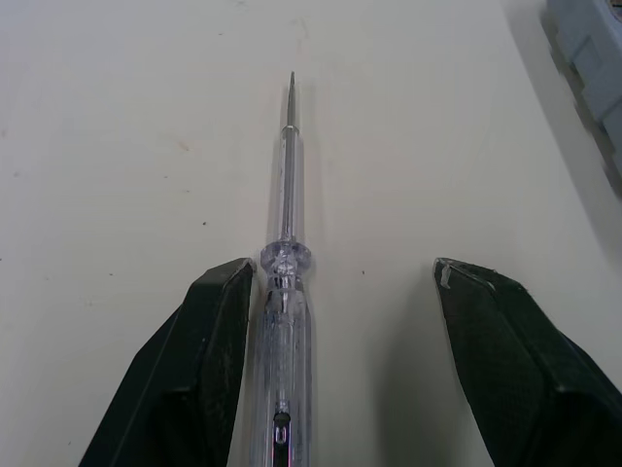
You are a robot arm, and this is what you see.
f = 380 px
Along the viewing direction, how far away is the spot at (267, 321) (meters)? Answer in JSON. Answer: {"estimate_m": 0.100}
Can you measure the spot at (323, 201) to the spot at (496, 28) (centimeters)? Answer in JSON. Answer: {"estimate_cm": 9.9}
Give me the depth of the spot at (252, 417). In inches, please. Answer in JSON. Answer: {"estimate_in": 3.7}
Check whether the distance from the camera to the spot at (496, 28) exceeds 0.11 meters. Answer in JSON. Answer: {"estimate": true}
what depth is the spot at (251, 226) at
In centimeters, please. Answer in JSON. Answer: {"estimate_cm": 10.9}
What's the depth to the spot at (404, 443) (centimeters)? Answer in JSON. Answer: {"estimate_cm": 8.7}
